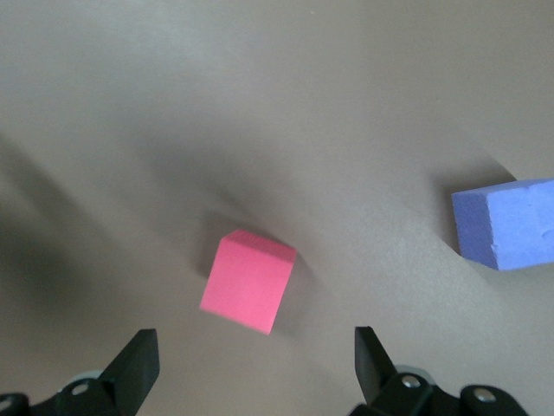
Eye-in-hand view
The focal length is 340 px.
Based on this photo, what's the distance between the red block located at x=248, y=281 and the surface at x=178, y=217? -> 4.1in
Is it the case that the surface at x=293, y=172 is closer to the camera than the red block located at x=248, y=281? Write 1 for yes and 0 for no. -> 0
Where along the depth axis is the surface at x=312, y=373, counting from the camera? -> 12.4in
